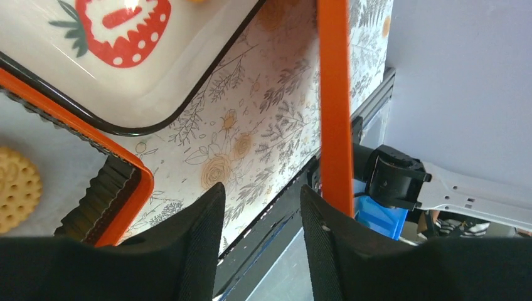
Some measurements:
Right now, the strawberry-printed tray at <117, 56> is 0.12 m from the gripper tips.
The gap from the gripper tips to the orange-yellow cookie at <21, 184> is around 0.12 m.
